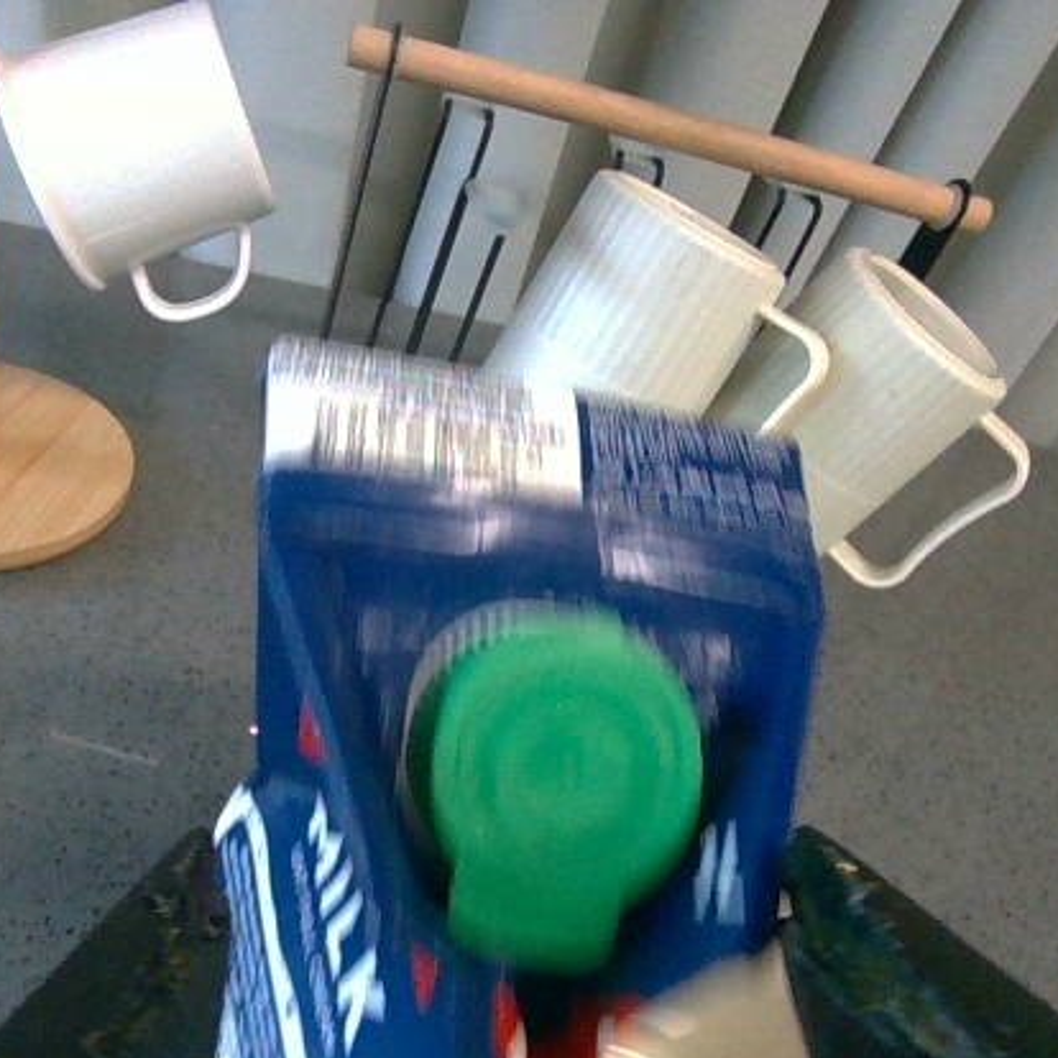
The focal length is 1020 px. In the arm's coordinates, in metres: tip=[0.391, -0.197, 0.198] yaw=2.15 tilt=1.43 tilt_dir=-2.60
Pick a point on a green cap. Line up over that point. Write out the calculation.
Green cap: pixel (553, 767)
Where the gripper would land: (483, 843)
Offset right in the picture ≈ 0.001 m
Offset up in the picture ≈ -0.003 m
Picture right, in the arm's axes = (cos(yaw), sin(yaw)) = (cos(2.15), sin(2.15)) = (-0.547, 0.837)
Picture up, in the arm's axes = (-sin(yaw), cos(yaw)) = (-0.837, -0.547)
Move = offset right × picture right + offset up × picture up = 0.001 × (-0.547, 0.837) + (-0.003) × (-0.837, -0.547) = (0.002, 0.002) m
New position = tip + move = (0.391, -0.197) + (0.002, 0.002) = (0.393, -0.195) m
Distance to move = √(0.002² + 0.002²) = 0.003 m
Already lined up (within 0.02 m)? 0.003 < 0.02, so yes
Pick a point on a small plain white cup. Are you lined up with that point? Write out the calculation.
Small plain white cup: pixel (129, 141)
Where the gripper would land: (483, 843)
Offset right in the picture ≈ -0.086 m
Offset up in the picture ≈ 0.256 m
Picture right, in the arm's axes = (cos(yaw), sin(yaw)) = (cos(2.15), sin(2.15)) = (-0.547, 0.837)
Picture up, in the arm's axes = (-sin(yaw), cos(yaw)) = (-0.837, -0.547)
Move = offset right × picture right + offset up × picture up = -0.086 × (-0.547, 0.837) + 0.256 × (-0.837, -0.547) = (-0.167, -0.212) m
New position = tip + move = (0.391, -0.197) + (-0.167, -0.212) = (0.224, -0.409) m
Distance to move = √((-0.167)² + (-0.212)²) = 0.270 m
Lined up (within 0.02 m)? 0.270 ≥ 0.02, so no
